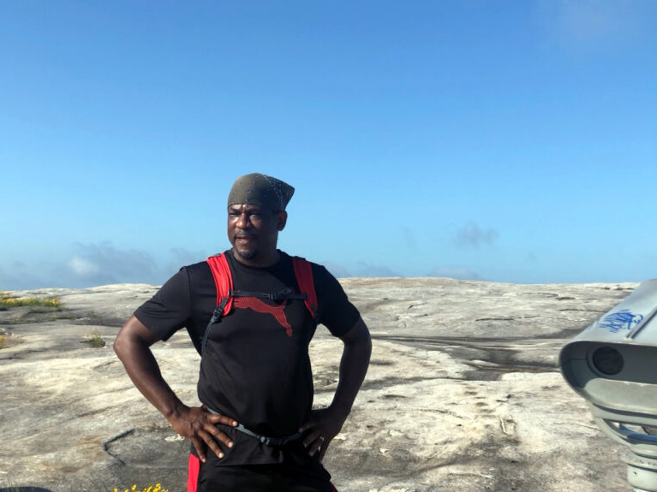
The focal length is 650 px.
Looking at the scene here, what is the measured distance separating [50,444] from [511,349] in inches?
312

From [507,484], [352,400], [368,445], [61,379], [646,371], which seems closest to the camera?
[646,371]

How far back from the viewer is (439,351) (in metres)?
10.4

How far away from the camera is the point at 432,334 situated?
15.2m

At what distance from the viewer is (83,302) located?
2194 centimetres

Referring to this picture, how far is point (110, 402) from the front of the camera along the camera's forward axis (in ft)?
23.9

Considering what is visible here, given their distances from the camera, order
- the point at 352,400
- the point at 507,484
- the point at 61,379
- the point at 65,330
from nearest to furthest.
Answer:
the point at 352,400 → the point at 507,484 → the point at 61,379 → the point at 65,330

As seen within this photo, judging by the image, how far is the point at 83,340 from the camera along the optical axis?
1249cm

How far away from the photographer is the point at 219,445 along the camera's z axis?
2.55m

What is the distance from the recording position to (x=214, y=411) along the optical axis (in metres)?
2.63

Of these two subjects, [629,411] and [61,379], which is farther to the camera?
[61,379]

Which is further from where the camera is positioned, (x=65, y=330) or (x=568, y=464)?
(x=65, y=330)

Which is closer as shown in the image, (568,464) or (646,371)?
(646,371)

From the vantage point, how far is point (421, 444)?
18.5 ft

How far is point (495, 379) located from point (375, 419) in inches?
99.8

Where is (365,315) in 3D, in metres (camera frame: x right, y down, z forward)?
(0.99, 1.89, 17.85)

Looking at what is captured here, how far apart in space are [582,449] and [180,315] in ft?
13.3

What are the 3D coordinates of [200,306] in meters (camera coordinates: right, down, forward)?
(-0.53, 0.25, 2.70)

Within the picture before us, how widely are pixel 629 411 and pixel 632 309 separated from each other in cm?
39

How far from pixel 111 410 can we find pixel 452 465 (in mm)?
3738

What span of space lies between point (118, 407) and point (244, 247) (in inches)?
194

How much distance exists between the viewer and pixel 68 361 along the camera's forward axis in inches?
381

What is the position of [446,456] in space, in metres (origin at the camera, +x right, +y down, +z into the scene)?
(0.96, 1.71, 5.36)
